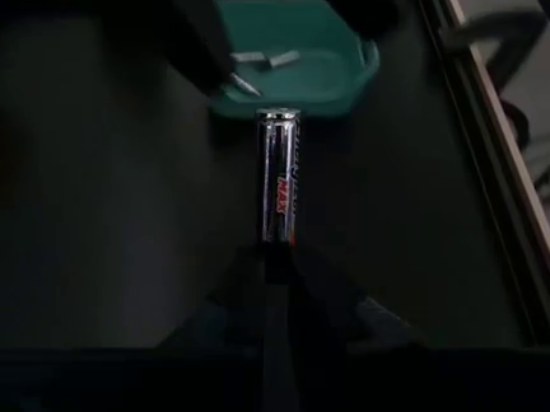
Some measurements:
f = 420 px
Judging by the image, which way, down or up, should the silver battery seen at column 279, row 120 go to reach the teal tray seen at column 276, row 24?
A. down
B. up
B
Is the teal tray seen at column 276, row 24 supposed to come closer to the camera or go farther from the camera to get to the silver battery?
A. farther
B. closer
B
